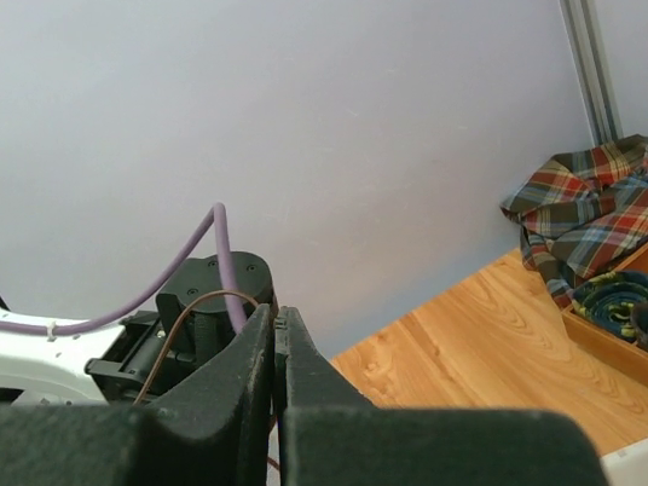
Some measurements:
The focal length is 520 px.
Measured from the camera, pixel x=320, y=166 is 77 centimetres away.
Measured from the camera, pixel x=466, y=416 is 3 centimetres away.
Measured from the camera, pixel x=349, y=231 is 82 centimetres away.
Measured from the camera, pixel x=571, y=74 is 82 centimetres away.
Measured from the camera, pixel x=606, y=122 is 85 centimetres away.
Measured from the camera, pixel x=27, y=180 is 68 centimetres away.
